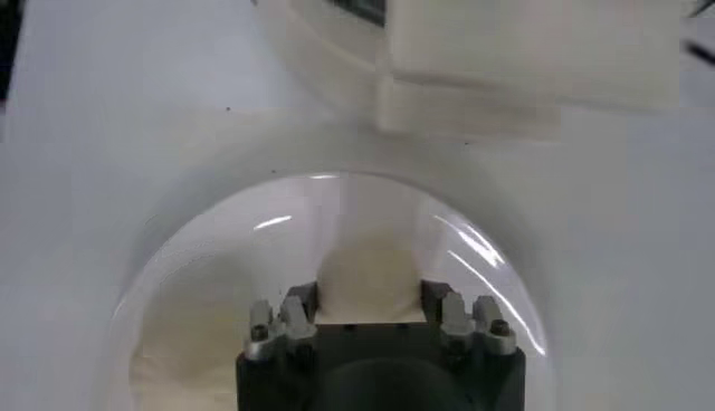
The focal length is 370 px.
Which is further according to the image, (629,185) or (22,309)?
(629,185)

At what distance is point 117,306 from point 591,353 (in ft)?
1.20

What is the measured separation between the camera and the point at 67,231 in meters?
0.27

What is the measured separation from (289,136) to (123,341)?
18.4cm

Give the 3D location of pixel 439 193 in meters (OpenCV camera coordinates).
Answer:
(0.063, -0.014, 0.292)

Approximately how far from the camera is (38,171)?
10.70 inches

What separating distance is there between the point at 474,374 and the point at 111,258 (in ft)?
0.87

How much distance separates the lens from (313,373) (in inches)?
5.48

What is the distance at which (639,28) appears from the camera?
0.313 feet

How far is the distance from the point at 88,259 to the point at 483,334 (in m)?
0.28

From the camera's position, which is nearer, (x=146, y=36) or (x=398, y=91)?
(x=398, y=91)

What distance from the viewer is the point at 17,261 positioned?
0.27m

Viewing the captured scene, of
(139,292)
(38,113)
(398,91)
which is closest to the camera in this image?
(398,91)

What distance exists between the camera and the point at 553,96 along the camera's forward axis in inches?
3.95

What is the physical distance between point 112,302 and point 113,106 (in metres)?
0.15

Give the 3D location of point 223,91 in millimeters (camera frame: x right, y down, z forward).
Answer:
(-106, -94, 285)

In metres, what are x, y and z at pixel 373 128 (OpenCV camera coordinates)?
(0.011, -0.066, 0.292)

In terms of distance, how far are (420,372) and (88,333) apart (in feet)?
0.85

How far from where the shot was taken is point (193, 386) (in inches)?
9.73

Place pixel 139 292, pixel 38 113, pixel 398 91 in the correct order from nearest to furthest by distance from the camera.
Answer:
1. pixel 398 91
2. pixel 139 292
3. pixel 38 113

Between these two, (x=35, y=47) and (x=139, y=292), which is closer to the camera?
(x=139, y=292)

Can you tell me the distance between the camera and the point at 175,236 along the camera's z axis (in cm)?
24.9

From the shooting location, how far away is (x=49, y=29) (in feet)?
0.92
